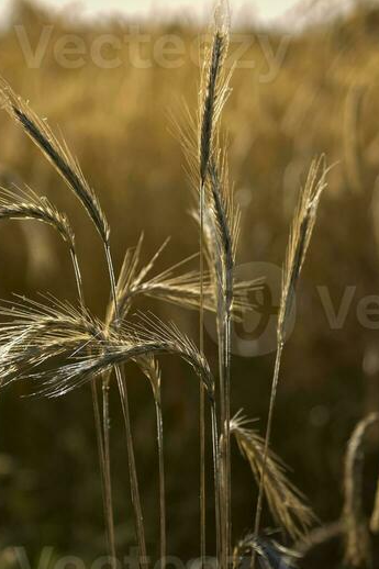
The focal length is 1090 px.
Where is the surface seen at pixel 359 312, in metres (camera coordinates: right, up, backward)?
(0.41, -0.07, -2.67)

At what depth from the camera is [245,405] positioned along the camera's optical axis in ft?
8.79

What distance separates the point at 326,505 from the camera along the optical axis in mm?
2425

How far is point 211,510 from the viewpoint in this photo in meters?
2.38

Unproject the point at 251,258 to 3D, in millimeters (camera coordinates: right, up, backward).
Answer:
(164, 69, -2920)

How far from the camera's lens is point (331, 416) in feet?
8.54

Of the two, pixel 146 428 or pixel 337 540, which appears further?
pixel 146 428

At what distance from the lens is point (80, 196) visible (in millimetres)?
739

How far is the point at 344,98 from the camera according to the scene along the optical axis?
3.43 meters

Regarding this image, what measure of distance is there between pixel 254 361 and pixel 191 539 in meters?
0.60

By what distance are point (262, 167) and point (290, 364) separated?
0.80m

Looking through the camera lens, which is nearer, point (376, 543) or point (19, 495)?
point (376, 543)

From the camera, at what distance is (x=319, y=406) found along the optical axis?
2.62 metres

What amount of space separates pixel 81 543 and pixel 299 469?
1.75 feet

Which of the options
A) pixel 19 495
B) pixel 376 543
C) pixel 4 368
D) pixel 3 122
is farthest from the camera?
pixel 3 122

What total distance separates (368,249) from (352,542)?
1.81 meters

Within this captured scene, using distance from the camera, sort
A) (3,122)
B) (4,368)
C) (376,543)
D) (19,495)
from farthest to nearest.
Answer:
1. (3,122)
2. (19,495)
3. (376,543)
4. (4,368)

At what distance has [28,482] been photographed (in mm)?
2787

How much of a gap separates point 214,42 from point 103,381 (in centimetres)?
25

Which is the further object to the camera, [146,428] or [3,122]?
[3,122]

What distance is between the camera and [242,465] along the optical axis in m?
2.60

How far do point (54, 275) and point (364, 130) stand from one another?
41.3 inches

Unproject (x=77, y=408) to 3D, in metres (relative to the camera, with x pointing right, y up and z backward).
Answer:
(-0.31, -0.35, -3.03)
